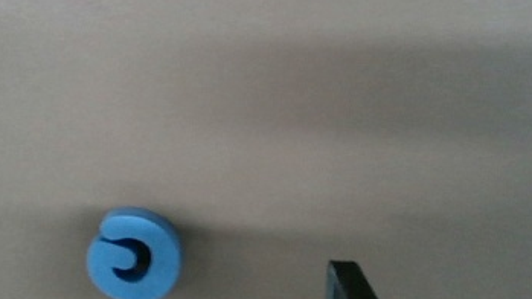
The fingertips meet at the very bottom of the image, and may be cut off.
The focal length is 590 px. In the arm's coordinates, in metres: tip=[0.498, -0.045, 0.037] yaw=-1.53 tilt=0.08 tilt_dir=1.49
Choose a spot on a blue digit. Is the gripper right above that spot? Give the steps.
Blue digit: at (136, 255)
Where the gripper would land: (168, 239)
Error right in the picture ≈ -0.012 m
Error up in the picture ≈ -0.007 m
Picture right, in the arm's axes = (cos(yaw), sin(yaw)) = (cos(-1.53), sin(-1.53)) = (0.041, -0.999)
Picture up, in the arm's axes = (-sin(yaw), cos(yaw)) = (0.999, 0.041)
Move = error right * picture right + error up * picture up = -0.012 * (0.041, -0.999) + (-0.007) * (0.999, 0.041) = (-0.007, 0.012) m
New position = tip + move = (0.498, -0.045) + (-0.007, 0.012) = (0.491, -0.033) m
Distance to move = sqrt((-0.007)^2 + 0.012^2) = 0.014 m
Lined up (within 0.02 m)? 0.014 < 0.02, so yes
